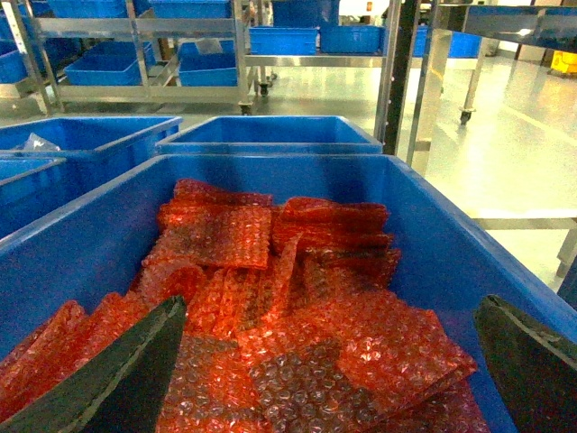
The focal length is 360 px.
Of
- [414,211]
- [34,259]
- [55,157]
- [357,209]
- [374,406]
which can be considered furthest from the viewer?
[55,157]

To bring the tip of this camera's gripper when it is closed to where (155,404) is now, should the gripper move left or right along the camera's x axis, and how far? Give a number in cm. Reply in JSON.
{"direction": "left", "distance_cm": 4.1}

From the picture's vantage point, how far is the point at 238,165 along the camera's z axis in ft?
1.722

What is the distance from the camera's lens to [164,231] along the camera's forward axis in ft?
1.537

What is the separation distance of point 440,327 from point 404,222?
148 mm

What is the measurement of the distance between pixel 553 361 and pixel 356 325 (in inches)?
7.66

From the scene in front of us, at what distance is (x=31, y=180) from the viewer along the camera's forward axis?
0.448 meters

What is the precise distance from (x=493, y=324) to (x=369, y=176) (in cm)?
45.1

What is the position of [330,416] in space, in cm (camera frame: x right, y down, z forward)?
(2.1, 11.1, 20.8)

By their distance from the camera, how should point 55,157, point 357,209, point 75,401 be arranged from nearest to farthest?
point 75,401, point 357,209, point 55,157

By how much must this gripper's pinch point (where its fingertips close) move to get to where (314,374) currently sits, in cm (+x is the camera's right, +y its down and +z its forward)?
(0.4, 7.5, 13.5)

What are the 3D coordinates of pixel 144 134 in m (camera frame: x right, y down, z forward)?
(-0.301, -0.182, 0.728)

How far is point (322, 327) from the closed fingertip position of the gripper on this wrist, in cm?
17.8

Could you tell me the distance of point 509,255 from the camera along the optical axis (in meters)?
0.231

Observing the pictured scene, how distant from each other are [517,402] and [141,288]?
36.1 cm

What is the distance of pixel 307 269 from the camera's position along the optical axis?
409 mm

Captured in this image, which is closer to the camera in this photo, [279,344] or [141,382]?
[141,382]

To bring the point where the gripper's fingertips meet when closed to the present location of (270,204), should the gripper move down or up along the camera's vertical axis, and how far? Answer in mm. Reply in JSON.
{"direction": "up", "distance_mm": 51}

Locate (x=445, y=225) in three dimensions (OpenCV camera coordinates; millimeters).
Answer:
(127, 1, 302)

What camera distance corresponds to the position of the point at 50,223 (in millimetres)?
282

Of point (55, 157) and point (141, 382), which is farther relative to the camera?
point (55, 157)

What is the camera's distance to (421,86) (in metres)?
0.745

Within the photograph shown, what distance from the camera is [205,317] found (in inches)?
11.78

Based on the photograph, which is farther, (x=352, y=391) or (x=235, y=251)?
(x=235, y=251)

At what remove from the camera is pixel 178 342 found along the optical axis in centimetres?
9.6

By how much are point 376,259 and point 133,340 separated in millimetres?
378

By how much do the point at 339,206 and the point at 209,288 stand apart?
0.651 ft
